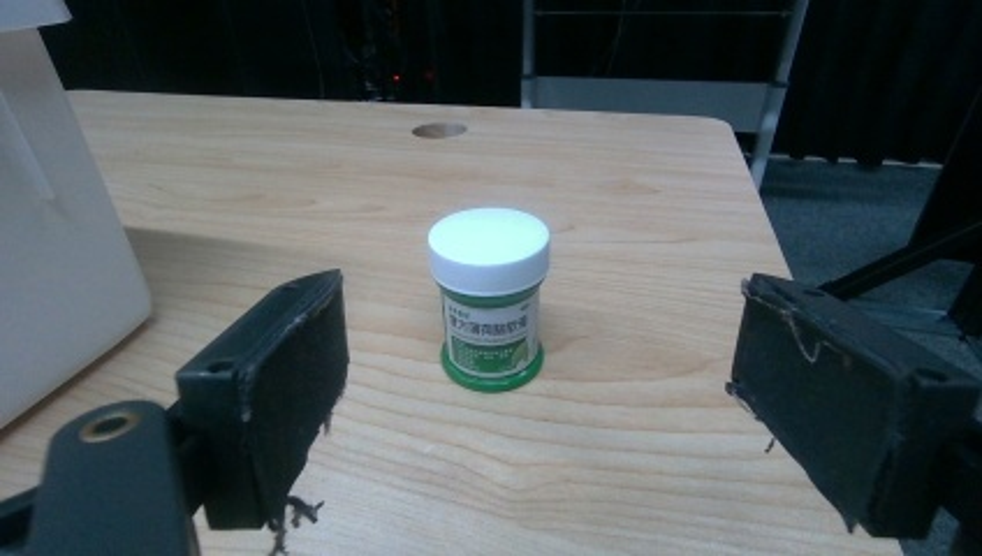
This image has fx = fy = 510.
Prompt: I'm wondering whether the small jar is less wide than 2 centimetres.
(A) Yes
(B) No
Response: (B)

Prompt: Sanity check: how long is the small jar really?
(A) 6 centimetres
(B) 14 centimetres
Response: (A)

